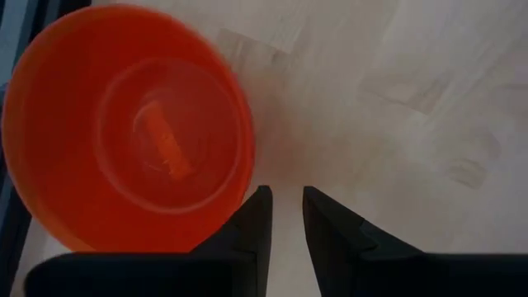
Is the small red bowl located at (x=124, y=124) positioned less than 50 millimeters from the arm's fingertips? Write 1 for yes and 0 for no. 0
